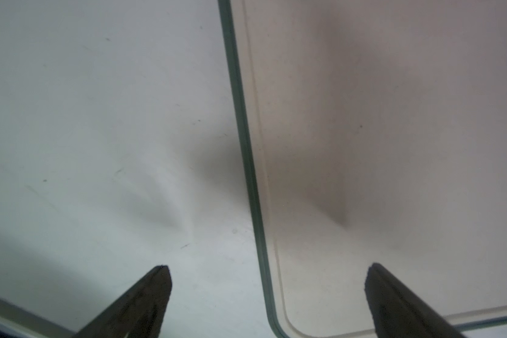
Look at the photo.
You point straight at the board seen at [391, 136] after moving 6.6 cm to the right and 4.8 cm up.
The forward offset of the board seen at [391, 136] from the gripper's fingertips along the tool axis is 4.2 cm.
